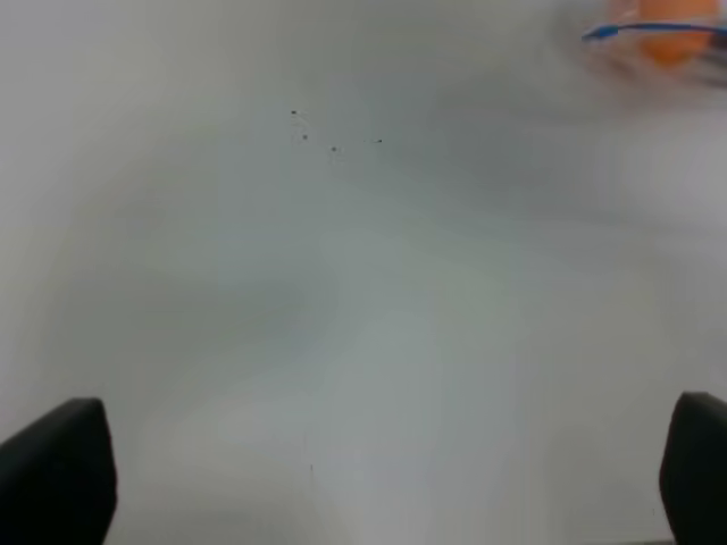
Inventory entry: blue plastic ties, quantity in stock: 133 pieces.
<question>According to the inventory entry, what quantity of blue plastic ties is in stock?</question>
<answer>133 pieces</answer>
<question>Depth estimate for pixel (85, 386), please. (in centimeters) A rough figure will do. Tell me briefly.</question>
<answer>Estimated at 38 centimetres.</answer>
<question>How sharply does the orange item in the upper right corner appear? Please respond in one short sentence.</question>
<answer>The orange item appears blurred.</answer>
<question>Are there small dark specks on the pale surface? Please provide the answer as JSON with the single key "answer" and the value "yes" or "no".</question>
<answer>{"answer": "yes"}</answer>
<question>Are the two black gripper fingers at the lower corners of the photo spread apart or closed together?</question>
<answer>Spread apart</answer>
